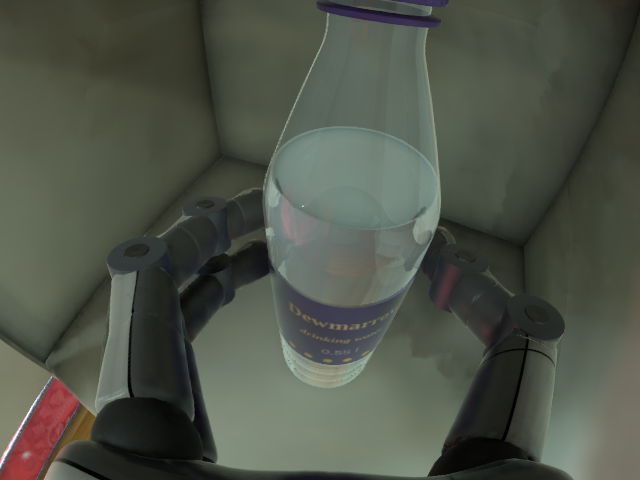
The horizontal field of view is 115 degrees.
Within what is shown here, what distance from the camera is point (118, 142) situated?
0.23 meters

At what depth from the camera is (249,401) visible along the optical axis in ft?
0.64

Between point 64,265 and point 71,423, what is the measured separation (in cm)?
99.2

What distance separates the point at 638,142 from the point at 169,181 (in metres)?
0.40

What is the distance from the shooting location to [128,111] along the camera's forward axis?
22.2 centimetres

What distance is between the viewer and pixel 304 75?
0.868ft

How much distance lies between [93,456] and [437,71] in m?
0.28

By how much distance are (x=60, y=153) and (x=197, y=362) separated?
0.618 ft

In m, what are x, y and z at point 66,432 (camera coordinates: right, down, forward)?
(-0.846, 0.642, 0.680)

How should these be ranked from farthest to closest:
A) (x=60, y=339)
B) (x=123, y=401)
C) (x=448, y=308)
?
(x=60, y=339), (x=448, y=308), (x=123, y=401)

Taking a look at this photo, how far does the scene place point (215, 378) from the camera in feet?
0.67

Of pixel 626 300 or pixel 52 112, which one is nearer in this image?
pixel 626 300

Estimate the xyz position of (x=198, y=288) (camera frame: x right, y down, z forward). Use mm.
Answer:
(-41, 16, 100)

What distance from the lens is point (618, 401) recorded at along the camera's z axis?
9.1 cm

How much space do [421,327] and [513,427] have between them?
20.1 centimetres

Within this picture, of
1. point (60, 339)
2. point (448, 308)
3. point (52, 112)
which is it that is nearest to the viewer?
point (448, 308)

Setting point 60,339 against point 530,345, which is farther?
point 60,339

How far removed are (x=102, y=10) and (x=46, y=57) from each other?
57 millimetres

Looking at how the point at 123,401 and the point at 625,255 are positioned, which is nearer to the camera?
the point at 123,401

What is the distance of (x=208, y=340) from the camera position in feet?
0.74

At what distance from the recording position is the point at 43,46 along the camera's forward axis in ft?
0.41

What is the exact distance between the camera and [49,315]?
195 millimetres

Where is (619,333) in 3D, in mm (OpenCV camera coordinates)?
(160, 50, 111)
